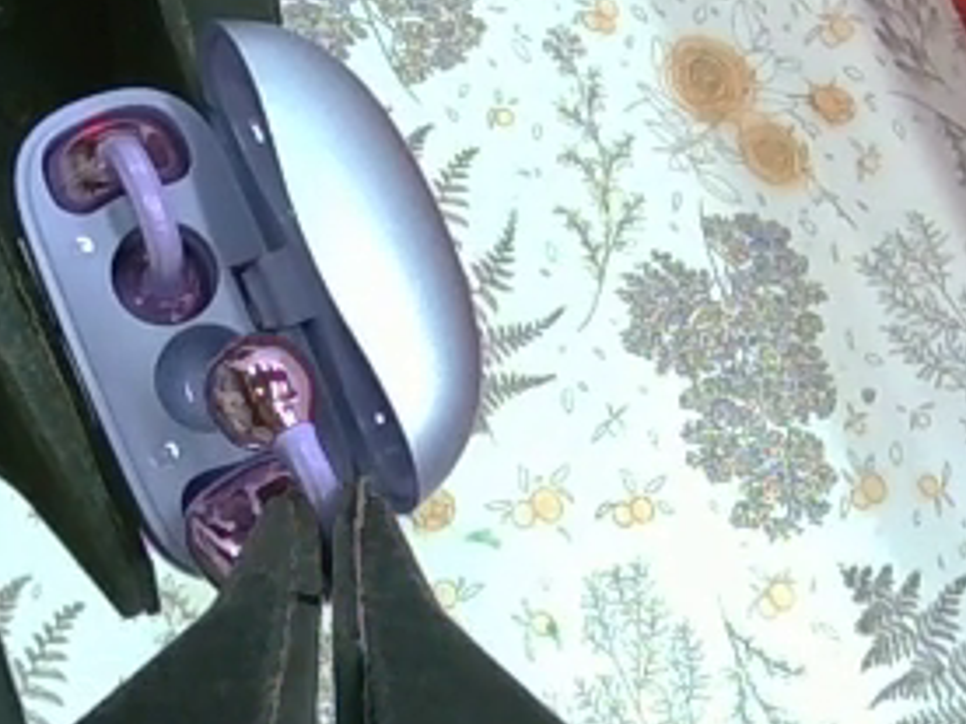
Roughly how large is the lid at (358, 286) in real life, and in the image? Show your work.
Real span ≈ 5.7 cm
Opposite edges: (235, 22), (445, 472)
Span in the image = sqrt((445 - 235)^2 + (472 - 22)^2) = 497 px
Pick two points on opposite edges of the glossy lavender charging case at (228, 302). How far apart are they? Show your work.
Real span ≈ 4.8 cm
Opposite edges: (78, 369), (440, 210)
Span in the image = sqrt((440 - 78)^2 + (369 - 210)^2) = 395 px
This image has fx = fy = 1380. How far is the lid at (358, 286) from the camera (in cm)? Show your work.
Distance = focal length * real span / span in the image = 1380 * 5.7 / 497 = 15.8 cm
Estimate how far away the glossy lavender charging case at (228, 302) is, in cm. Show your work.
Distance = focal length * real span / span in the image = 1380 * 4.8 / 395 = 16.8 cm
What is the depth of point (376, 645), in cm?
10.0
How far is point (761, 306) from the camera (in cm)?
54.4
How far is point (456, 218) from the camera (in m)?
0.53
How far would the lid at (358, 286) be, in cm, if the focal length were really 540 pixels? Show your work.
Distance = focal length * real span / span in the image = 540 * 5.7 / 497 = 6.2 cm
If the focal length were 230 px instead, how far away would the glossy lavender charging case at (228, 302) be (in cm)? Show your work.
Distance = focal length * real span / span in the image = 230 * 4.8 / 395 = 2.8 cm
